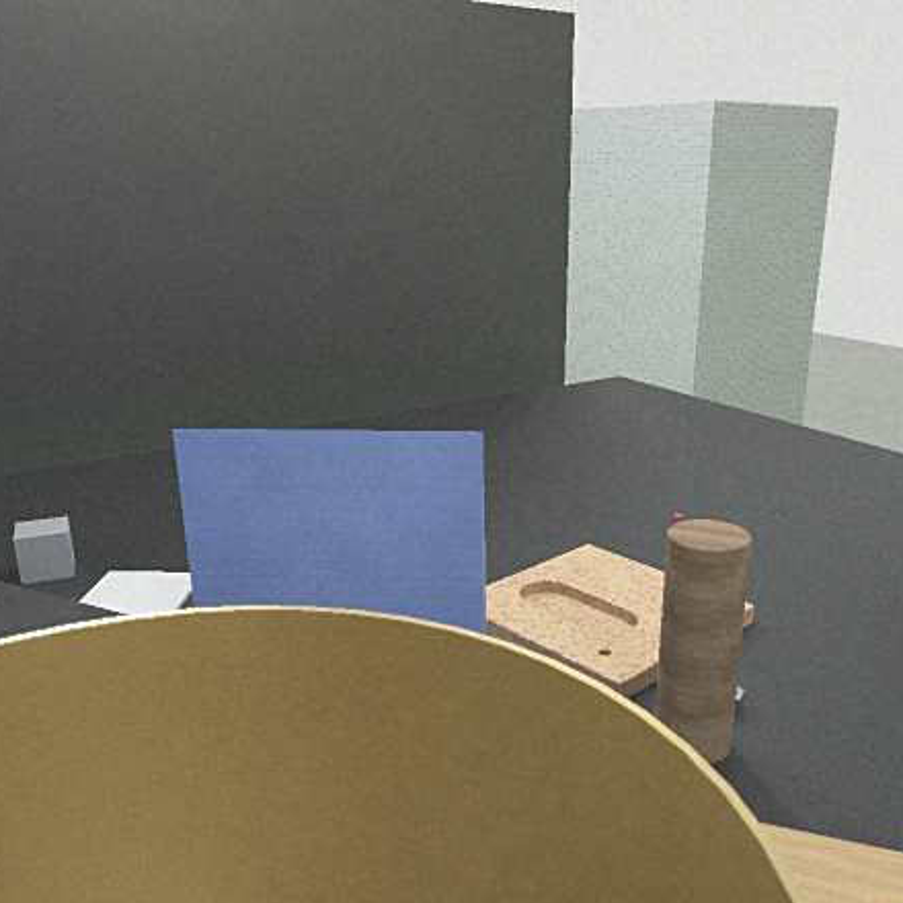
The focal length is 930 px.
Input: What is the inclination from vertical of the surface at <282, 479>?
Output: 0 deg.
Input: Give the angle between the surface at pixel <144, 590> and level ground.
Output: 0 deg.
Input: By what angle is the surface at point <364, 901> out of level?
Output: 72 deg.
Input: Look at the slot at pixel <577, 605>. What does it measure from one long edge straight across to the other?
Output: 2.7 cm.
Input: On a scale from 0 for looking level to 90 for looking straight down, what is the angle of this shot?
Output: 17 deg.
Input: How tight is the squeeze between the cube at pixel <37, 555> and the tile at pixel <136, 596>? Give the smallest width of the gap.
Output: 1.8 cm.
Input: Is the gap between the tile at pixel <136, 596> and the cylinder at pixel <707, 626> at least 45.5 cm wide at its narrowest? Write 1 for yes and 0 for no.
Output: 0
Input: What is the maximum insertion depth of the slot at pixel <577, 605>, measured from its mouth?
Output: 0.6 cm.
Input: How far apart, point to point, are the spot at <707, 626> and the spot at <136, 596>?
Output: 28.4 cm.
